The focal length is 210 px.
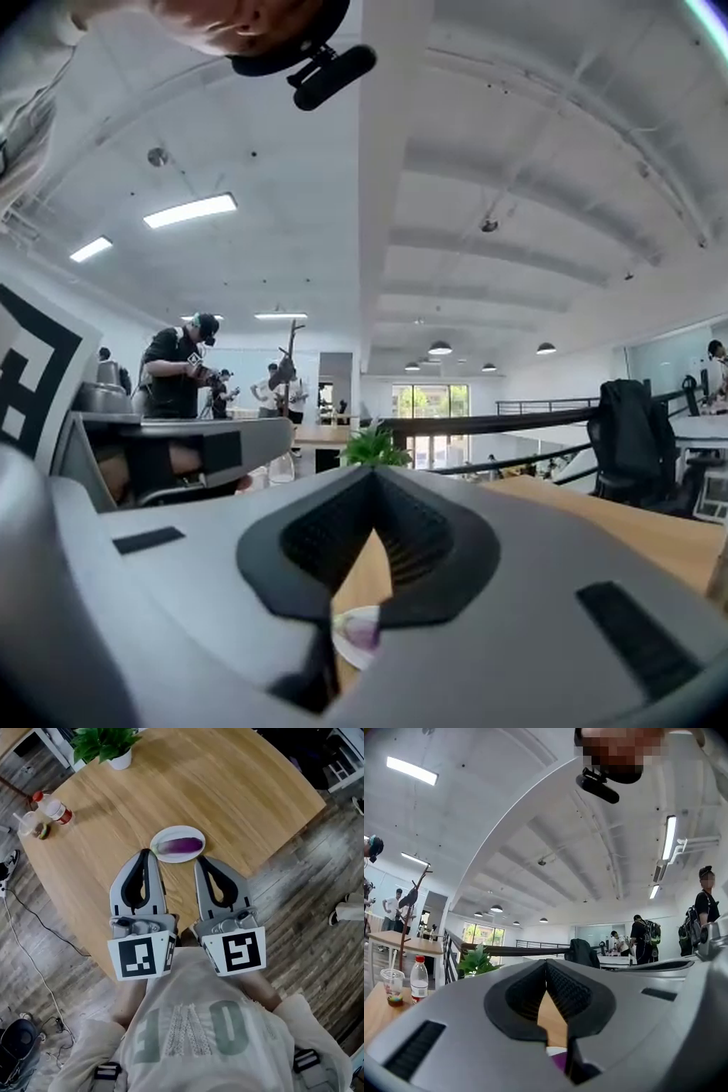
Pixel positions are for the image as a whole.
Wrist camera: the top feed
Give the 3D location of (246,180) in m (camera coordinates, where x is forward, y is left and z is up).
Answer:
(1.926, 1.420, 2.192)

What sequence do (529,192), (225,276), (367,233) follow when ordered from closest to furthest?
1. (367,233)
2. (529,192)
3. (225,276)

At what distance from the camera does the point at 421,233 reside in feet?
9.45

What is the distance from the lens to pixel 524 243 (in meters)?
2.72

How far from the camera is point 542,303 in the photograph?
4212 millimetres

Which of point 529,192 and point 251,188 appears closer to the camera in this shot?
point 529,192

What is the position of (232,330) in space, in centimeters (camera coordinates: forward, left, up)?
(557.8, 374.4, 94.5)

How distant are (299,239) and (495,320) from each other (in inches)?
203.21

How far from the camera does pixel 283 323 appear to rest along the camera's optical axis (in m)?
5.62

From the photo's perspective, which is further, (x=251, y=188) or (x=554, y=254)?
(x=554, y=254)

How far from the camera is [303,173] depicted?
1952mm

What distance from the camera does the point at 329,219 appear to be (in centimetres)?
268.9

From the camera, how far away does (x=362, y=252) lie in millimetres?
1388

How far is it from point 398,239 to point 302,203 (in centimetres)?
147.7

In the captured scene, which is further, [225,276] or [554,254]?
[225,276]

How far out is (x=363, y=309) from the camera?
2.34 m

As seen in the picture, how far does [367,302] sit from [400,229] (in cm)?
158.8

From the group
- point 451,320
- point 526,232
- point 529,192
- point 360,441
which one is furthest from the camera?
point 451,320

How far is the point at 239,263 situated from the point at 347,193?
250.5 cm

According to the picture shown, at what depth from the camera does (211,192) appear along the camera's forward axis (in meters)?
1.99

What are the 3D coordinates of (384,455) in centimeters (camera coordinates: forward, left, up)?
(54.6, -5.4, -24.5)

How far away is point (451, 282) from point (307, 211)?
3.00 m

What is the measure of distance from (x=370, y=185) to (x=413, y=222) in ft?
7.38
